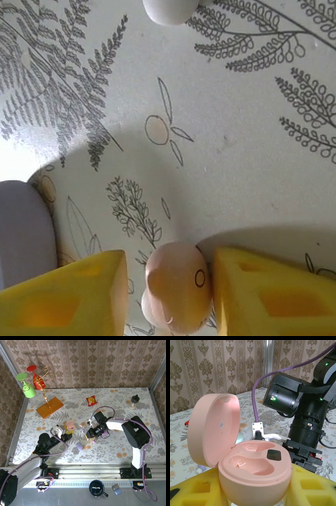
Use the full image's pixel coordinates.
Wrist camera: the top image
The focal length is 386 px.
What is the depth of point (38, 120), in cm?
14.3
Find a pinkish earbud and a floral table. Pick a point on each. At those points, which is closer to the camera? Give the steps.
Pinkish earbud: pixel (177, 284), depth ~ 9.0 cm
Floral table: pixel (320, 82), depth ~ 7.0 cm
Depths: 7.0 < 9.0
Answer: floral table
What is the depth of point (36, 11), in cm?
13.1
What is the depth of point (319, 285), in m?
0.071
